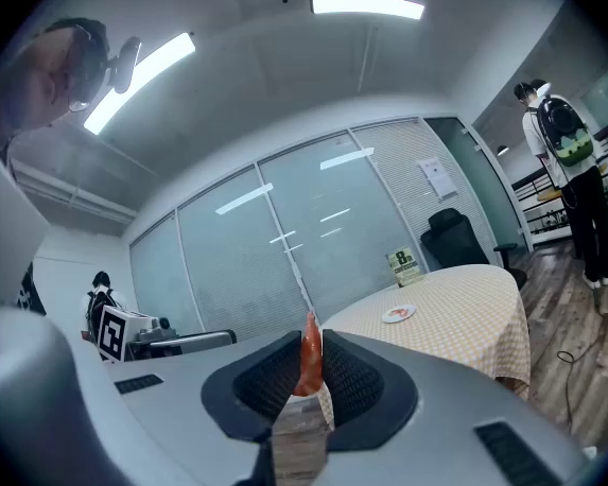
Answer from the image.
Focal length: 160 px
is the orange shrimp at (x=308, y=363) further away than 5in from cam nope
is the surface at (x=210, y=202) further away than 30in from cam yep
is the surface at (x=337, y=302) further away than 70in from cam nope
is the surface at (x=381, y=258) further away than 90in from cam nope
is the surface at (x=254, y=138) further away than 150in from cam nope
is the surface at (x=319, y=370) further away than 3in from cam yep
